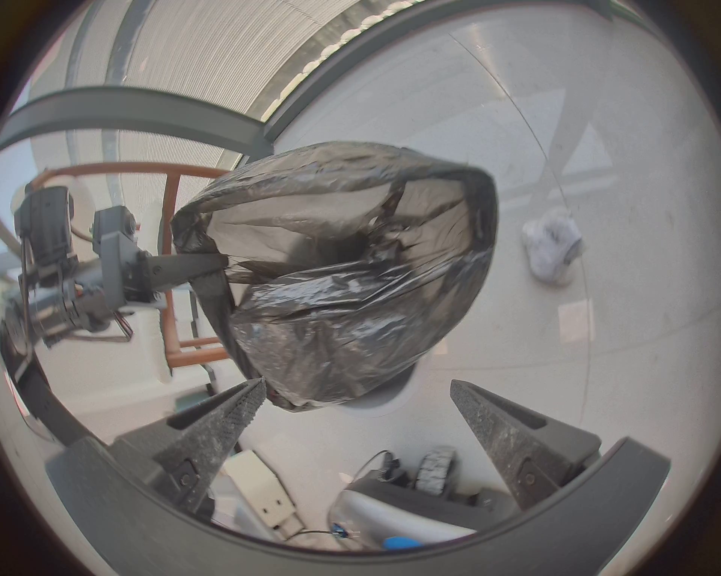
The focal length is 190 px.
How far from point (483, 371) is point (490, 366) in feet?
0.055

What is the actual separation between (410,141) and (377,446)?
0.813 m

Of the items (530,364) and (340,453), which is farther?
(340,453)

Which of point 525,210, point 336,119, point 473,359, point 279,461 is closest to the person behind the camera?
point 525,210

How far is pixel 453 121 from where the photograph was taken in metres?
0.300

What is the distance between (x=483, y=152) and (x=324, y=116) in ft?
1.720

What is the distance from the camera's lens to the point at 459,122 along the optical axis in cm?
29.5

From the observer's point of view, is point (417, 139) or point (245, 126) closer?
point (417, 139)

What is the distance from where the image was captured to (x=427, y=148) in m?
0.345

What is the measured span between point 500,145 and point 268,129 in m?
0.830

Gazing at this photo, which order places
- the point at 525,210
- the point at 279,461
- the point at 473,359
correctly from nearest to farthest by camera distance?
1. the point at 525,210
2. the point at 473,359
3. the point at 279,461

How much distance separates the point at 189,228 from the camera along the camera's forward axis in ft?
0.441

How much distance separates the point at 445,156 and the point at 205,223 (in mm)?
416

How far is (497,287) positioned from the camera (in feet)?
0.978

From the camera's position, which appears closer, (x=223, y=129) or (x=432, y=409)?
(x=432, y=409)

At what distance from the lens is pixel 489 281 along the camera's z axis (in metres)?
0.312

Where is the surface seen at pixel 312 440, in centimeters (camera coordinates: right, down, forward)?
(-19.5, 64.5, 69.6)

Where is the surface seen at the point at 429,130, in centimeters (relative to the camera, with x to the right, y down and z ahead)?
(15.4, -34.3, 33.5)

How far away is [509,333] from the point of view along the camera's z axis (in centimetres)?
28.9

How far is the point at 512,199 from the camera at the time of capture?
0.265 metres

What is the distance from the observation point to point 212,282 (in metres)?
0.158

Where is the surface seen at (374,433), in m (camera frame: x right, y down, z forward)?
(0.047, 0.420, 0.490)
